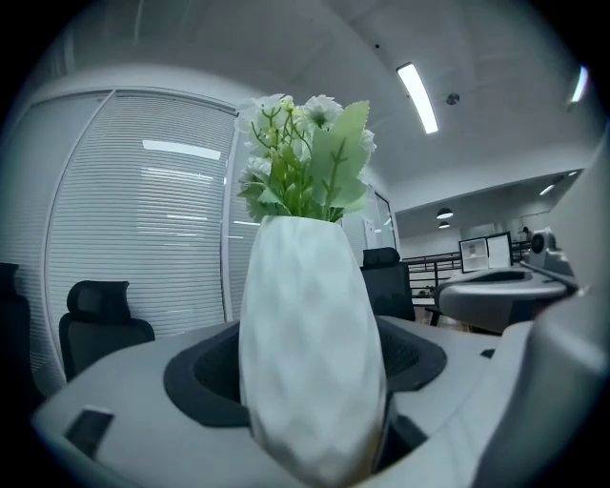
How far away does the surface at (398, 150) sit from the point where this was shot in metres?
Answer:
2.584 m
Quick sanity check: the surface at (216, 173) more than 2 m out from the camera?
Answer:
Nope
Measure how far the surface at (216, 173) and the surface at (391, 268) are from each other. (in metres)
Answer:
1.480 m
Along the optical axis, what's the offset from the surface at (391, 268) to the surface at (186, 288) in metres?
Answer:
-0.554 m
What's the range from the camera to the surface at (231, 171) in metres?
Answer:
0.799 m
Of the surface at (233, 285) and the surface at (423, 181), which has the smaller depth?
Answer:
The surface at (233, 285)
